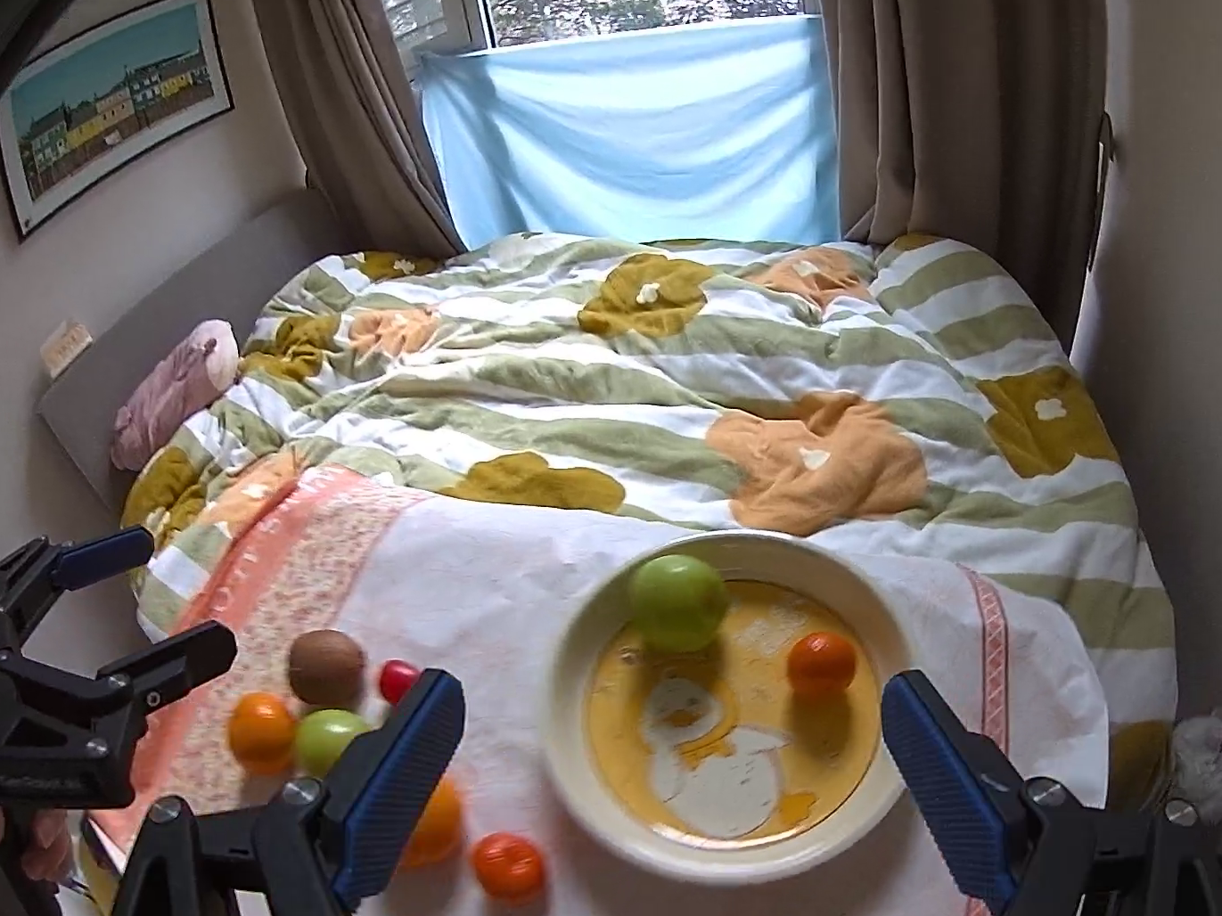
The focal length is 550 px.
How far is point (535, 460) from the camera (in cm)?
72.9
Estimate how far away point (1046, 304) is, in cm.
98.8
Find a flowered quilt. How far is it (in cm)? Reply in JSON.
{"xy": [857, 399], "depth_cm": 70.7}
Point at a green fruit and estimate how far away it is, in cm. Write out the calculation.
Location: (675, 592)
Opposite edges: (630, 603), (727, 603)
Apparent span = 727 - 630 = 97 px
True span ~ 5.2 cm
Depth = focal length * true span / apparent span = 550 * 5.2 / 97 = 29.5 cm
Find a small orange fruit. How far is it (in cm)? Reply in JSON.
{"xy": [258, 725], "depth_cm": 25.9}
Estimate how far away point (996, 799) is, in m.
0.067
